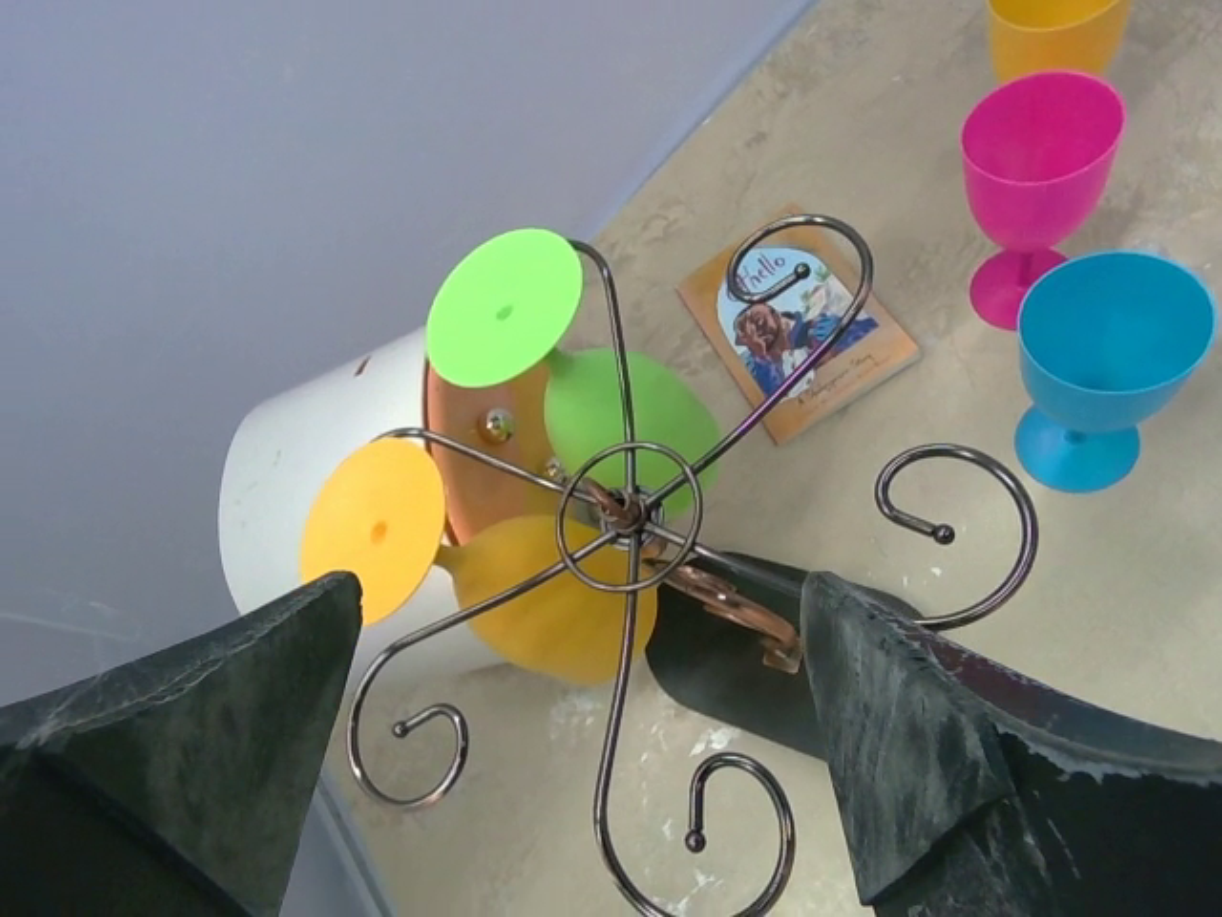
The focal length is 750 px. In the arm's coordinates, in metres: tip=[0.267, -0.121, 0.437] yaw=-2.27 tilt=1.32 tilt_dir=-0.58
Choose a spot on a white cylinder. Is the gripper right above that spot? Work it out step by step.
White cylinder: at (298, 434)
Where the gripper would land: (866, 758)
Error right in the picture ~ -0.280 m
Error up in the picture ~ 0.180 m
Picture right, in the arm's axes = (cos(yaw), sin(yaw)) = (cos(-2.27), sin(-2.27)) = (-0.644, -0.765)
Picture up, in the arm's axes = (-sin(yaw), cos(yaw)) = (0.765, -0.644)
Move = error right * picture right + error up * picture up = -0.280 * (-0.644, -0.765) + 0.180 * (0.765, -0.644) = (0.318, 0.098) m
New position = tip + move = (0.267, -0.121) + (0.318, 0.098) = (0.585, -0.023) m
Distance to move = sqrt(0.318**2 + 0.098**2) = 0.333 m
Lined up (within 0.02 m)? 0.333 >= 0.02, so no
